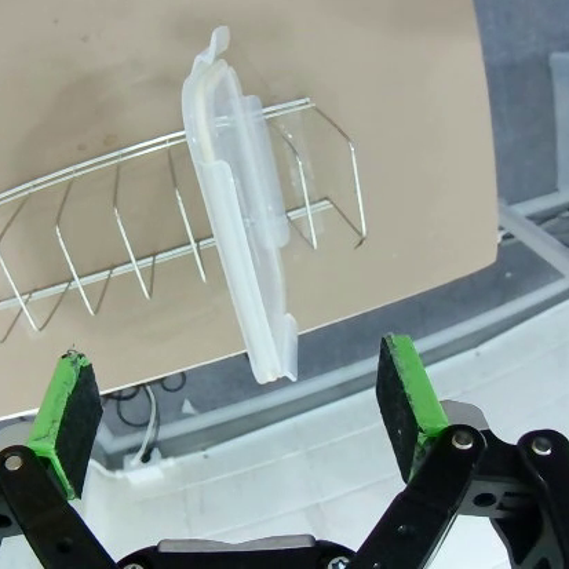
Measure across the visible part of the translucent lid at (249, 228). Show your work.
True size ≈ 17.9 cm
Endpoints: (207, 49), (284, 375)
Size in pixels = √((284 − 207)² + (375 − 49)²) = 335 px
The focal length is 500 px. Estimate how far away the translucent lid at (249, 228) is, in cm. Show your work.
Depth = focal length × true size ÷ size in pixels = 500 × 17.9 ÷ 335 = 26.7 cm
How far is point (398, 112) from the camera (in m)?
0.387
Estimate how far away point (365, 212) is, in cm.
42.0
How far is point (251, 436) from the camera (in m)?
1.591
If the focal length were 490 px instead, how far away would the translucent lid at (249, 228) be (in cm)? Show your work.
Depth = focal length × true size ÷ size in pixels = 490 × 17.9 ÷ 335 = 26.2 cm
